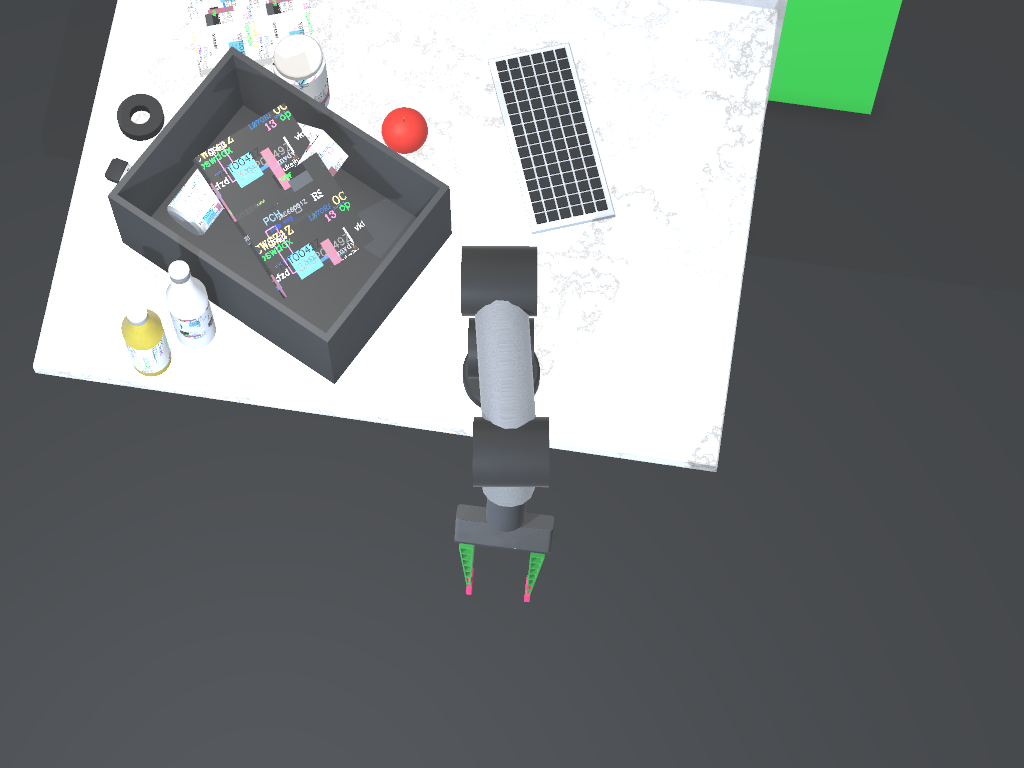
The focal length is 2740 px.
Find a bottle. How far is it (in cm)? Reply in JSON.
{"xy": [146, 341], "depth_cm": 396.2}
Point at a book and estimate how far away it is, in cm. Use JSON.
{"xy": [283, 200], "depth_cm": 397.7}
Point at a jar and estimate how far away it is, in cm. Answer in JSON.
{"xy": [302, 66], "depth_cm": 410.4}
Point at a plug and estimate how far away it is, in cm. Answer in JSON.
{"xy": [117, 170], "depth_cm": 419.0}
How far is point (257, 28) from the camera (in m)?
4.26
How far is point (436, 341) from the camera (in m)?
4.10
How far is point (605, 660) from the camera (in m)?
4.84
